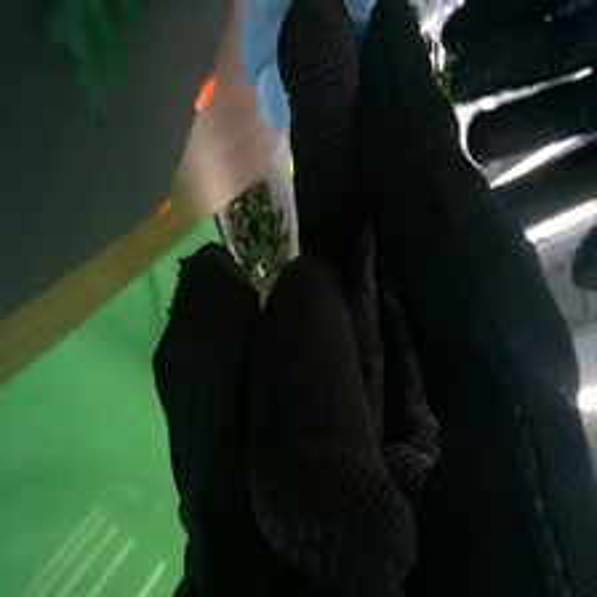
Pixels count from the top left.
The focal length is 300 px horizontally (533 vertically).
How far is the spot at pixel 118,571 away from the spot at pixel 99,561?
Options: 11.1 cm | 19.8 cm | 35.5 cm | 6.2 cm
6.2 cm
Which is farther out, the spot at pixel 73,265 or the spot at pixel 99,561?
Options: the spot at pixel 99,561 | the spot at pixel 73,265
the spot at pixel 99,561
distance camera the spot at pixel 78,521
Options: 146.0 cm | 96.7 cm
96.7 cm
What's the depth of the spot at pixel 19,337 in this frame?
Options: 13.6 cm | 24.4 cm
24.4 cm
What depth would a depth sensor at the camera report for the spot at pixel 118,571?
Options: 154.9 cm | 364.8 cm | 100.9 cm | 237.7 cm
100.9 cm
